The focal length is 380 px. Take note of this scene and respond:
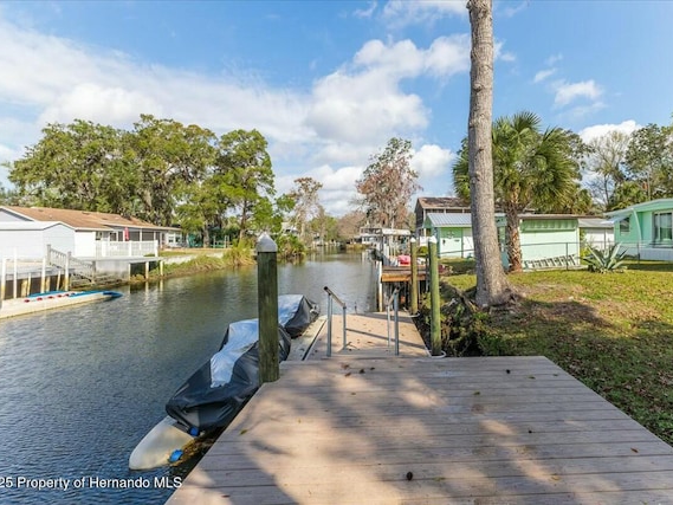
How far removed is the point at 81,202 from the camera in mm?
39326

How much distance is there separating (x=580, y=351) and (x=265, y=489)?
5378 millimetres

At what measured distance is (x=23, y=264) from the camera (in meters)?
21.9

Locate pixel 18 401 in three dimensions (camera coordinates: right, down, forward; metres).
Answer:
(-6.20, 2.91, 7.55)

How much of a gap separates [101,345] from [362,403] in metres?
10.8

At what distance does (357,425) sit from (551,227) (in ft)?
55.2

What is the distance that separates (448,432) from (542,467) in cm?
62

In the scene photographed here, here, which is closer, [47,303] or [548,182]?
[548,182]

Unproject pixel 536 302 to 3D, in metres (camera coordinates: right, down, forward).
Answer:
(4.39, 1.09, 8.17)

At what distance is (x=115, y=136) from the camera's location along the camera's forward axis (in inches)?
1508

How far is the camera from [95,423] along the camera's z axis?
21.6ft

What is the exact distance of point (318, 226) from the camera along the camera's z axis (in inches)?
3135

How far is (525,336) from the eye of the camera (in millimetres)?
6432

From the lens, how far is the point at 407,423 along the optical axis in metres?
2.87

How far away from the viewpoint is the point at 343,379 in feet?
12.7

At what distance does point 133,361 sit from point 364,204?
3692 cm

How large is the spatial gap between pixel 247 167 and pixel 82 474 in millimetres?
40384

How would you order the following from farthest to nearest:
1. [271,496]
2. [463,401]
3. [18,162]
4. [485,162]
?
[18,162] > [485,162] > [463,401] > [271,496]

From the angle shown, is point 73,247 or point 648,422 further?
point 73,247

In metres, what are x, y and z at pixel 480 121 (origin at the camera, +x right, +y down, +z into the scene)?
(3.04, -2.75, 7.86)

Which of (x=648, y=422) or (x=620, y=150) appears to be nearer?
(x=648, y=422)

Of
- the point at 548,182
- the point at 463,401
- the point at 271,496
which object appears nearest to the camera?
the point at 271,496

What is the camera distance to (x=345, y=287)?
22.7 metres
